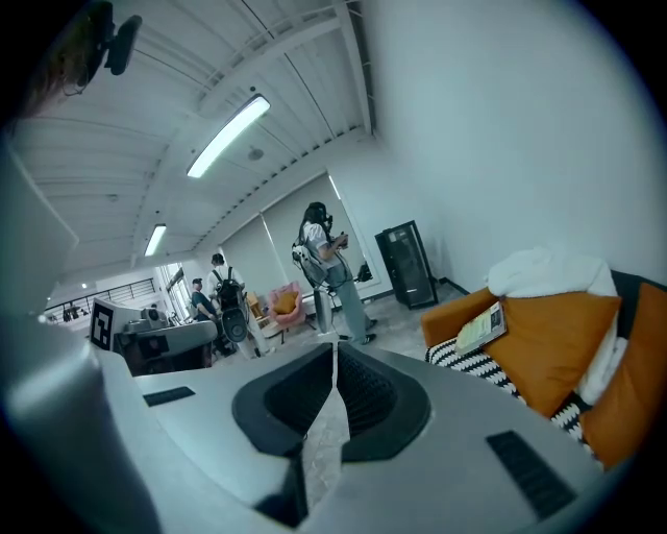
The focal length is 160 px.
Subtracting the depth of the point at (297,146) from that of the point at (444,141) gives -1.38 meters.
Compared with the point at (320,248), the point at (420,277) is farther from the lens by 0.40 meters.
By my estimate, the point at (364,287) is 2.68 meters from the camera.
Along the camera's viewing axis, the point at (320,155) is 2.50 meters out.
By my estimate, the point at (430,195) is 1.53 meters from the camera.
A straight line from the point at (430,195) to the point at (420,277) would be 0.96 meters long.
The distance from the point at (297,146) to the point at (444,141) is 2.23 meters.
